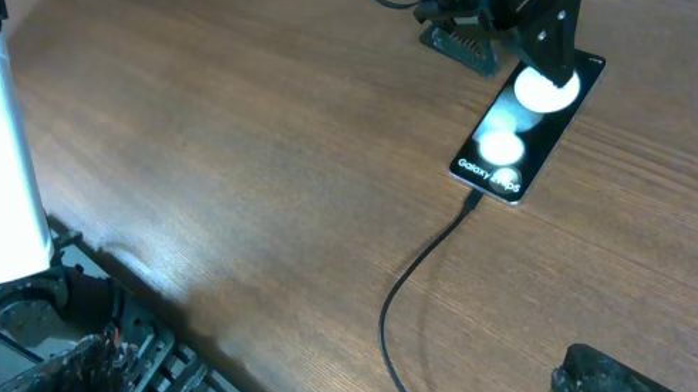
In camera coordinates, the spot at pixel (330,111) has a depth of 50.3 cm.
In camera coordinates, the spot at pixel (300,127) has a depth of 50.7 cm.
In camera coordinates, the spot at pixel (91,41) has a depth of 69.6 cm.
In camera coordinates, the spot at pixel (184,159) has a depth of 54.1 cm.
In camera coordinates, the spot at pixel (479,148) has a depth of 42.8 cm.
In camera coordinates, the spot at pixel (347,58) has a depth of 52.6 cm.
